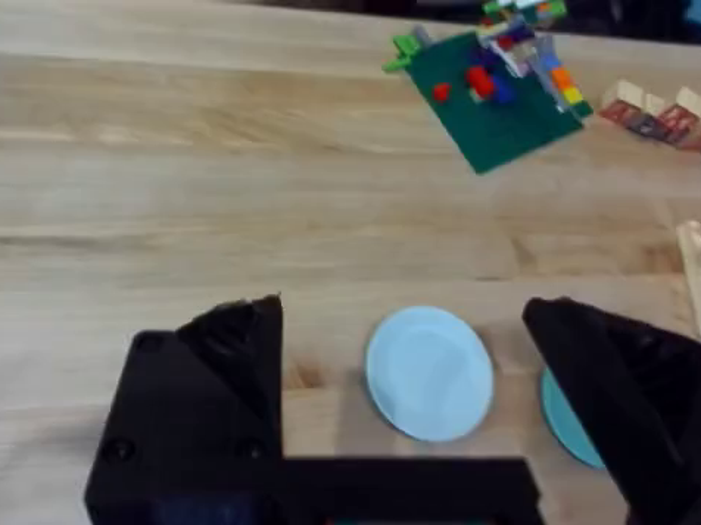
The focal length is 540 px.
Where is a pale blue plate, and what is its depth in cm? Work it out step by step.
Location: (429, 368)
Endpoints: (429, 308), (429, 440)
Apparent span = 440 − 308 = 132 px
Real span ≈ 11.3 cm
Depth = focal length × real span / apparent span = 540 × 11.3 / 132 = 46.2 cm
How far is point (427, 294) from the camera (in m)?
0.490
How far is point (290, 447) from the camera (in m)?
0.419
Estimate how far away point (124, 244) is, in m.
0.447
